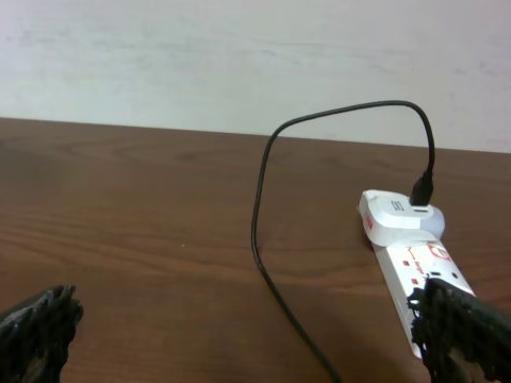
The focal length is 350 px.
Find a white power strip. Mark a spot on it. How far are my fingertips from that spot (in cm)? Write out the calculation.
Where the fingertips would meet: pixel (237, 316), depth ≈ 9.5 cm
White power strip: pixel (404, 227), depth ≈ 31.9 cm
Forward = object depth − fingertip depth = 31.9 − 9.5 = 22.4 cm
Right of the fingertips ≈ 15.4 cm
Down from the fingertips ≈ 0.0 cm
Total distance = √(forward² + right² + down²) = √(22.4² + 15.4² + 0.0²) = 27.2 cm
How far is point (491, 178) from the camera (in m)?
0.497
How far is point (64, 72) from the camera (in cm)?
59.0
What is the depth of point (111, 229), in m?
0.378
